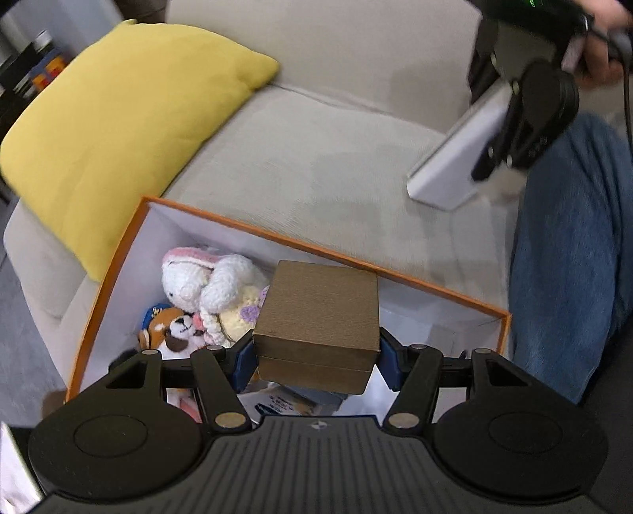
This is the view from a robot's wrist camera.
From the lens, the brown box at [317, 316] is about 0.133 meters away.
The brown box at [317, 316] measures 0.054 meters across.
